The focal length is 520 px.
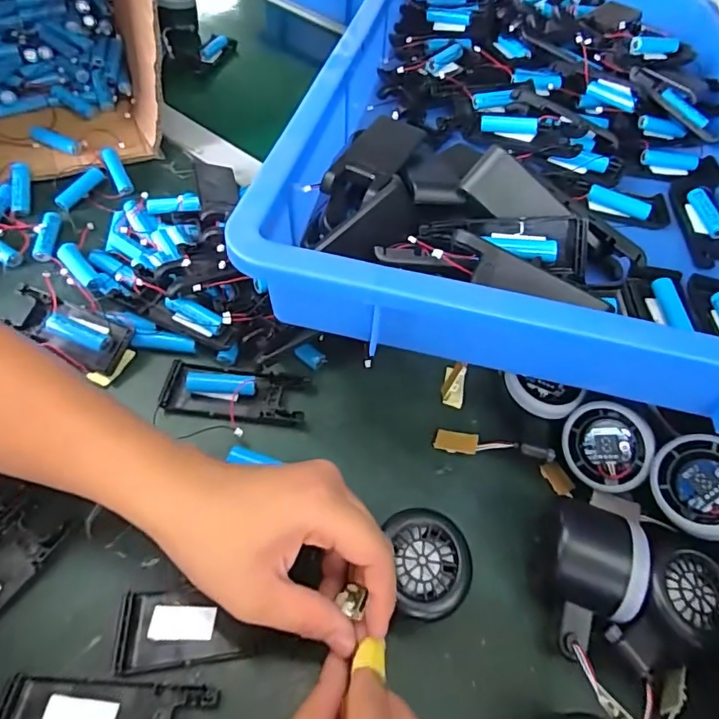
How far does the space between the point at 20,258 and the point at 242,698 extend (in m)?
0.378

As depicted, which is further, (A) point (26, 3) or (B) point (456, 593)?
(A) point (26, 3)

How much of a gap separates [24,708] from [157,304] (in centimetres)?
24.2

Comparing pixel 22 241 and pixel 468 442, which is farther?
pixel 22 241

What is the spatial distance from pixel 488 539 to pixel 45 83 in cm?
62.9

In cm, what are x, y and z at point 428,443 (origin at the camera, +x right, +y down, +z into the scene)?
(5.3, 5.8, 39.4)

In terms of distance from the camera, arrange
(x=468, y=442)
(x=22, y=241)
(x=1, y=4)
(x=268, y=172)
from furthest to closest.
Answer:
(x=1, y=4) → (x=22, y=241) → (x=468, y=442) → (x=268, y=172)

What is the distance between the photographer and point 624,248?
32.5cm

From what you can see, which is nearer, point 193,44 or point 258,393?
point 258,393

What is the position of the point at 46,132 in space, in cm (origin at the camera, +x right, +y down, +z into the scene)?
(-31.3, -23.2, 51.3)

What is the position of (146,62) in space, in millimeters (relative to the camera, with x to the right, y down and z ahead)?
(-197, -277, 457)

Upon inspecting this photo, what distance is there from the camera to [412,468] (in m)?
0.385

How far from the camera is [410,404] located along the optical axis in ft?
1.346

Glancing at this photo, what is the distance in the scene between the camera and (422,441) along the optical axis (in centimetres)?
39.4

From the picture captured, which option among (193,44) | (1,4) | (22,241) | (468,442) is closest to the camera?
(468,442)

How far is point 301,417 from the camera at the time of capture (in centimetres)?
38.8

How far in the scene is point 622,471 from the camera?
342 mm

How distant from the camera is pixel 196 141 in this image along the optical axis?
56.2 centimetres

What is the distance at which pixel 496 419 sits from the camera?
0.412 m

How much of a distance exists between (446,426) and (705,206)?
28.2cm

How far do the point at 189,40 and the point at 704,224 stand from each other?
0.658m

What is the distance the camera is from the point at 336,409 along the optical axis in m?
0.406

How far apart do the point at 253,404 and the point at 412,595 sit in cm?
17.7
